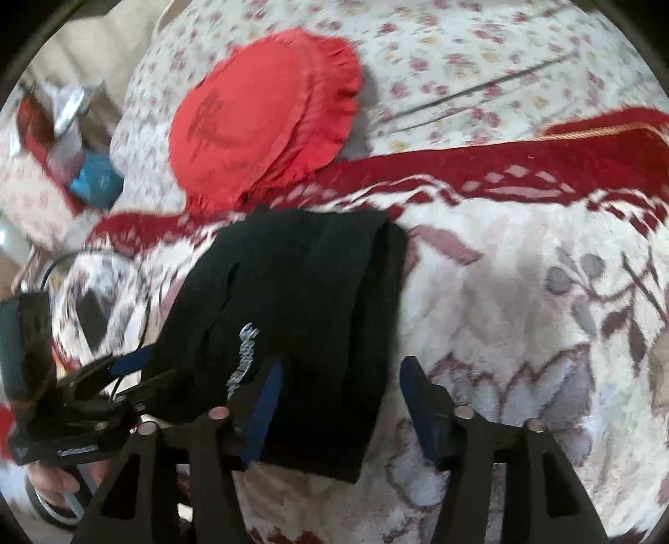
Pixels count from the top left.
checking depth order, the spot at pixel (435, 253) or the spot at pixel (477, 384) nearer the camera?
spot at pixel (477, 384)
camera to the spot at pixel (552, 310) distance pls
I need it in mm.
121
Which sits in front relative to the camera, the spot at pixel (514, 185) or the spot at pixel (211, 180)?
spot at pixel (514, 185)
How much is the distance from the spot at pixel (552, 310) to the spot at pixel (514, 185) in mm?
135
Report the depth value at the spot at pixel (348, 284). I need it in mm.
147
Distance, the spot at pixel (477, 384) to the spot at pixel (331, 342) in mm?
89
